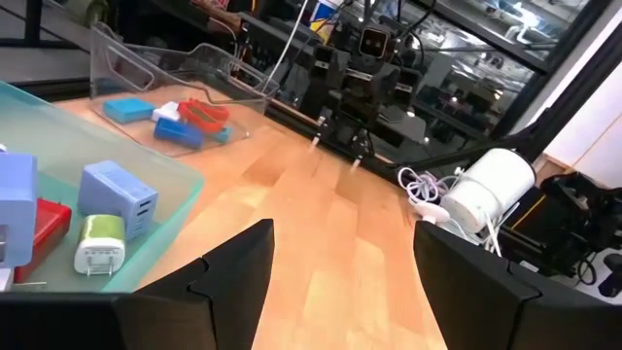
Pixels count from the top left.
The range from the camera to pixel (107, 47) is 37.6 centimetres.
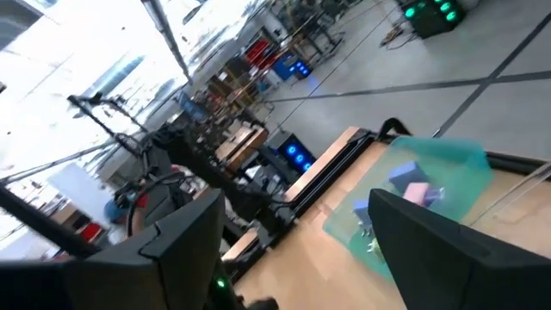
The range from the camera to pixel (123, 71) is 467.3 centimetres.
